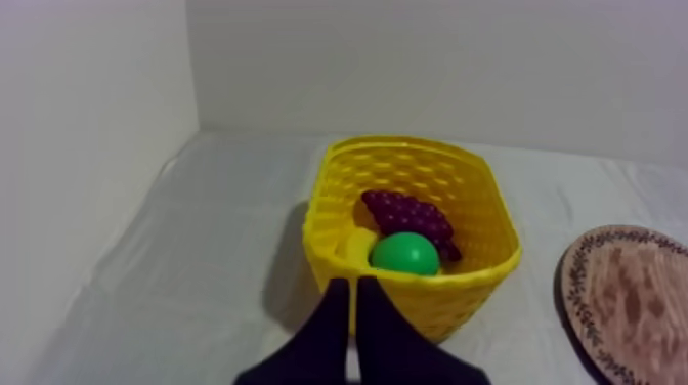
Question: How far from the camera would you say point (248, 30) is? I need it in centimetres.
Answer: Around 62.9 cm.

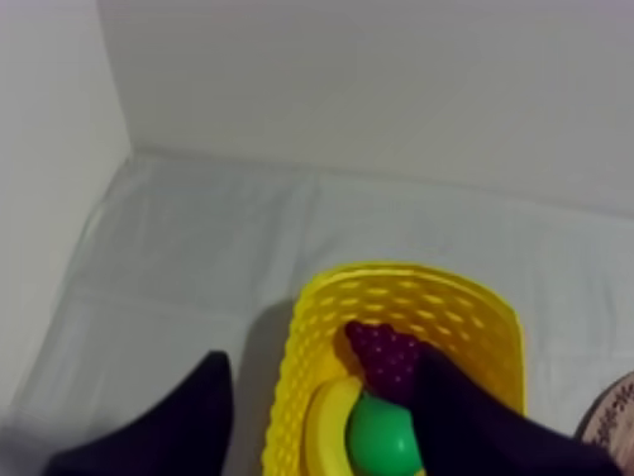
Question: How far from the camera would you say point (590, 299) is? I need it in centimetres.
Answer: Around 52.1 cm.

